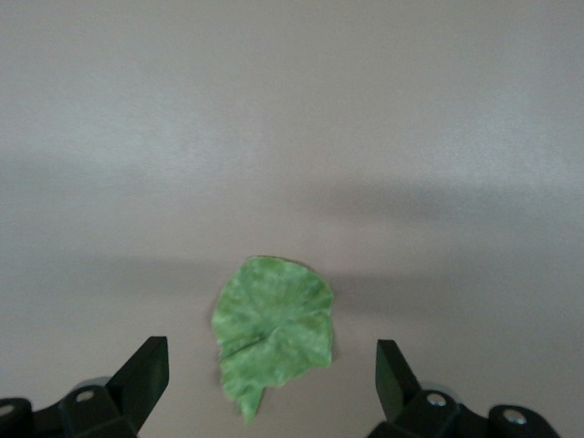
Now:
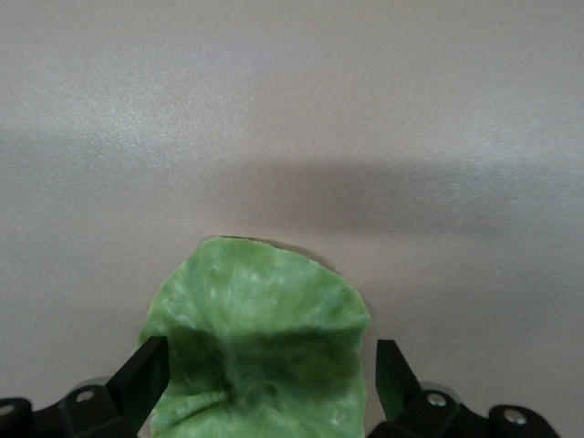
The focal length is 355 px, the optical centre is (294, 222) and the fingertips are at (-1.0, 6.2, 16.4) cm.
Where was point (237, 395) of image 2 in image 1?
[266, 335]
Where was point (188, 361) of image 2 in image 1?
[241, 320]
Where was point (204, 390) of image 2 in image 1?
[249, 335]
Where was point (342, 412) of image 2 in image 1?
[319, 344]
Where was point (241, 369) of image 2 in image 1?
[268, 322]
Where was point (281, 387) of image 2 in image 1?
[288, 332]
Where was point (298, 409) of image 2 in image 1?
[297, 342]
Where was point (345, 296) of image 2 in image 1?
[320, 285]
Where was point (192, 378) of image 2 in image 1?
[242, 328]
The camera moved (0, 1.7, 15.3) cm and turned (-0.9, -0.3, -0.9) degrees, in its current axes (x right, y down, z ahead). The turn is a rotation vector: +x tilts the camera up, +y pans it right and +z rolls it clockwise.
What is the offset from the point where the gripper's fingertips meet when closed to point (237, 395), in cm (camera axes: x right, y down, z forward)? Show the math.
In image 1: (266, 335)
Lens distortion: small
Corrected for the turn = (266, 335) rotated by (0.9, 0.3, 0.9) degrees = (266, 328)
Shift in y = 328 - 395 = -67 px
Pixels from centre = 328 - 222 = 106 px
Depth = (focal length * move down - pixels from centre * move ahead) / shift = (355 * 1.7 - 106 * 15.3) / (-67) = (603.5 - 1621.8) / (-67) = -1018.3 / (-67) = 15.2 cm
Right of the camera = (x - centre x) * depth / focal length = (237 - 294) * 15.2 / 355 = -2.4 cm
Down from the camera = (y - centre y) * depth / focal length = (395 - 222) * 15.2 / 355 = 7.4 cm
Offset = (right, down, depth) - fingertips = (-2.4, 7.4, 15.2) - (-1.0, 6.2, 16.4) = (-1.4, 1.2, -1.2) cm
Between the fingers? maybe
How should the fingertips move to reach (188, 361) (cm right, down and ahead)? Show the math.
In image 1: (241, 320)
Lens distortion: small
Corrected for the turn = (241, 320) rotated by (0.9, 0.3, 0.9) degrees = (242, 313)
Shift in x = 242 - 188 = 54 px
Pixels from centre = 242 - 294 = -52 px
Depth = (focal length * move right - pixels from centre * move ahead) / shift = (355 * 0 - (-52) * 15.3) / 54 = (0 - (-795.6)) / 54 = 795.6 / 54 = 14.7 cm
Right of the camera = (x - centre x) * depth / focal length = (188 - 294) * 14.7 / 355 = -4.4 cm
Down from the camera = (y - centre y) * depth / focal length = (361 - 222) * 14.7 / 355 = 5.8 cm
Offset = (right, down, depth) - fingertips = (-4.4, 5.8, 14.7) - (-1.0, 6.2, 16.4) = (-3.4, -0.4, -1.7) cm
Between the fingers? maybe
